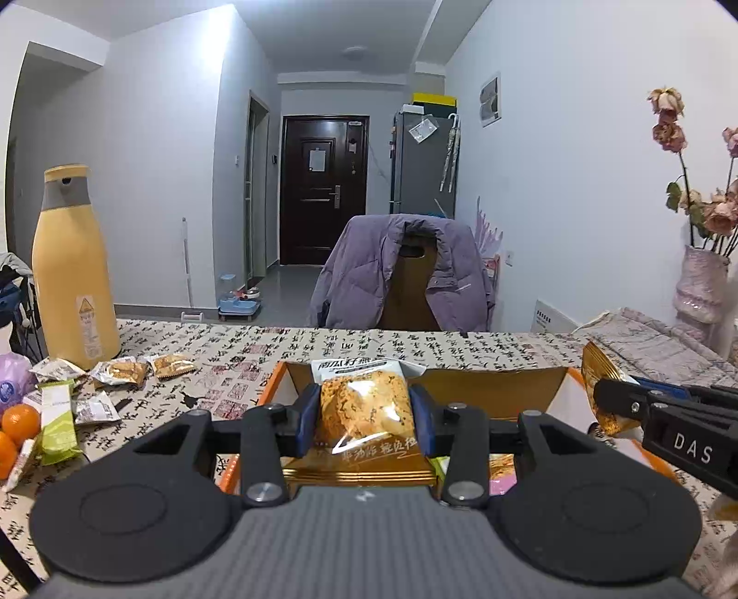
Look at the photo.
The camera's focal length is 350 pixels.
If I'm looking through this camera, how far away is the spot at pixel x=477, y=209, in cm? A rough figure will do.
around 236 cm

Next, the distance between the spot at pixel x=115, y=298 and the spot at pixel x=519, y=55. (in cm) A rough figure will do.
around 360 cm

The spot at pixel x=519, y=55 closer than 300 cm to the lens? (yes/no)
yes

